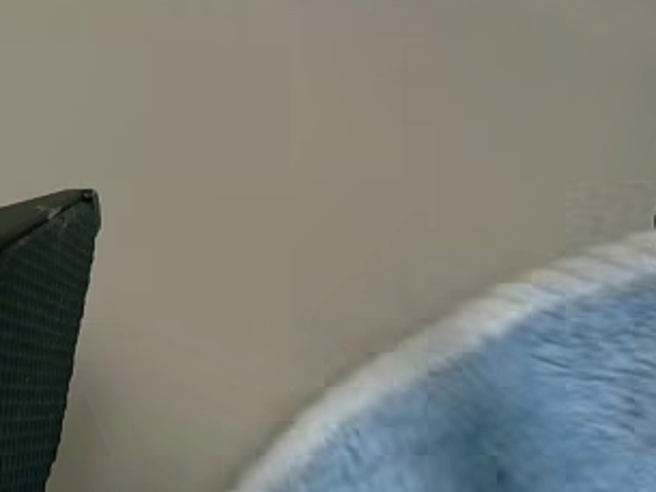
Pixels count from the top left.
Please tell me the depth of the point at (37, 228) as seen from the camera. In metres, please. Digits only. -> 0.083
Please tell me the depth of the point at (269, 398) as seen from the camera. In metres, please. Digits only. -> 0.165
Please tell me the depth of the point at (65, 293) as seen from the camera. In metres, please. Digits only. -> 0.092
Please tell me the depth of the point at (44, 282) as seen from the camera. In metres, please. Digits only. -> 0.085
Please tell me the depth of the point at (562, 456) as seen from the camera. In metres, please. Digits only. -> 0.157
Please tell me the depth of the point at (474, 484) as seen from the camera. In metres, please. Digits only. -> 0.150
